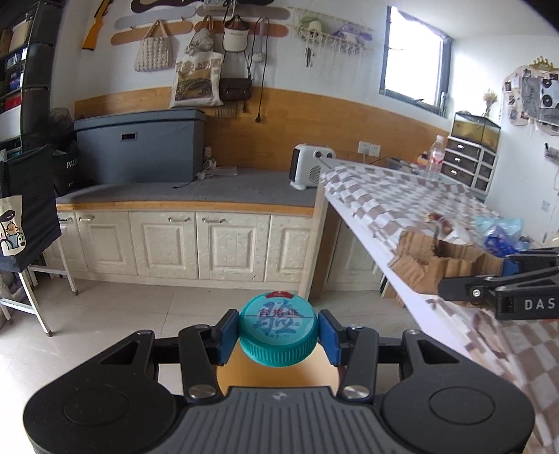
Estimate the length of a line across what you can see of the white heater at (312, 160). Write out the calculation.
Actual size ~ 22.8 cm
Edges: (307, 188), (316, 145)
Apparent size = sqrt((316 - 307)**2 + (188 - 145)**2) = 44 px
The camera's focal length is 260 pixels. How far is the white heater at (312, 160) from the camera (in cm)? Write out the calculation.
Distance from the camera = focal length * actual size / apparent size = 260 * 22.8 / 44 = 134.7 cm
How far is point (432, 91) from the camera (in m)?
1.509
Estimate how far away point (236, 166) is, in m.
1.599
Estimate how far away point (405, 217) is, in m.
0.497
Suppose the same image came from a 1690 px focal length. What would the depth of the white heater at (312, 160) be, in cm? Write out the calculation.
Distance from the camera = focal length * actual size / apparent size = 1690 * 22.8 / 44 = 875.7 cm
